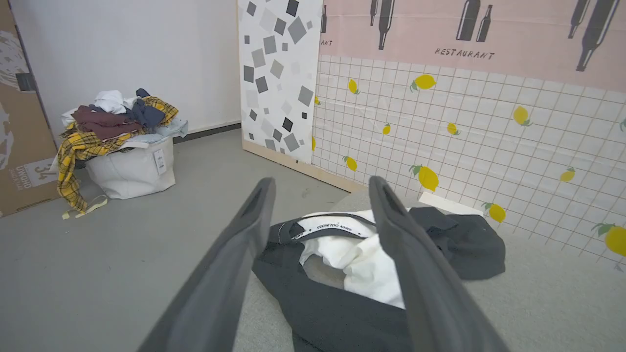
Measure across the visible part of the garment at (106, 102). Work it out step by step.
Physical size ≈ 12.0 cm
Edge pixels: (94, 103), (123, 101)
Size in the image = √((123 − 94)² + (103 − 101)²) = 29 px
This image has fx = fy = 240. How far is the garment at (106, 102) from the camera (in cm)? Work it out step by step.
Depth = focal length × physical size / size in the image = 240 × 12.0 / 29 = 99.3 cm
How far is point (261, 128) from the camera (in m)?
1.453
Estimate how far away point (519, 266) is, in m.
0.349
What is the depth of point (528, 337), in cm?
25.0
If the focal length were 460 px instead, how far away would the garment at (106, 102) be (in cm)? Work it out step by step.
Depth = focal length × physical size / size in the image = 460 × 12.0 / 29 = 190.3 cm
